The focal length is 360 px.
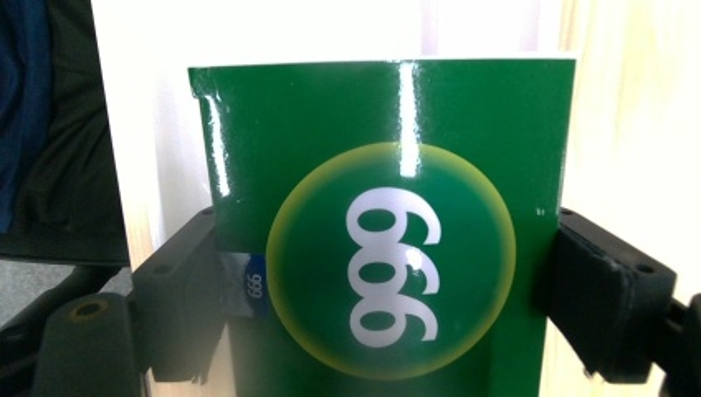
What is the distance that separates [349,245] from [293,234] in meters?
0.012

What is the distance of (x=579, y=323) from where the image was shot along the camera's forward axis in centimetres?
7.6

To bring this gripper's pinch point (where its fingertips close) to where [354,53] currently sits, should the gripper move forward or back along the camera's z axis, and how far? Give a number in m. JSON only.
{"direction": "forward", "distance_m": 0.157}

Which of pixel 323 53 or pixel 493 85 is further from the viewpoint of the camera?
pixel 323 53

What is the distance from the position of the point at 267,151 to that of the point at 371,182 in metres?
0.022

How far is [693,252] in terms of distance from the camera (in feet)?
1.005

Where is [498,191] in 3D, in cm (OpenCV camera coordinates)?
(3.1, -0.1, 7.5)

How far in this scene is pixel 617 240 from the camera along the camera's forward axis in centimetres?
7.5

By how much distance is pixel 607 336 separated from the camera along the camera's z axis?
68 millimetres

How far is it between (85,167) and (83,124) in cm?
4.2

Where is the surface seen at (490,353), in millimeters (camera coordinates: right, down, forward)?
(33, 37, 84)

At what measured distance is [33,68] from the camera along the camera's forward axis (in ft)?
1.014

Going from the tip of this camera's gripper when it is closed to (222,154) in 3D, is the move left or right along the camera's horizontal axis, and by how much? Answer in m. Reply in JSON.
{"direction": "left", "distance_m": 0.035}

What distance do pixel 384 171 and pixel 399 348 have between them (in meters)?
0.041

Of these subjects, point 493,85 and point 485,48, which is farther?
point 485,48

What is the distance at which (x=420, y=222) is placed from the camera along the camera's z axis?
0.075 m

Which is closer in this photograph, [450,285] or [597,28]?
[450,285]

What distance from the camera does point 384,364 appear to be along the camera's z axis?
83 mm

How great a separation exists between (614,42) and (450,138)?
0.957ft

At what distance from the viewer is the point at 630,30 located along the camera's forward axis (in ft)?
0.889

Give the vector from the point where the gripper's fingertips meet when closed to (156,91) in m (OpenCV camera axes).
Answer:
(-0.156, -0.087, 0.159)

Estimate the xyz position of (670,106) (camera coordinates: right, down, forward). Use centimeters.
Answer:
(25.2, -7.2, 28.1)

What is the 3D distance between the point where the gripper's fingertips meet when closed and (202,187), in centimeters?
21.8

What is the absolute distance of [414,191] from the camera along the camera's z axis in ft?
0.241
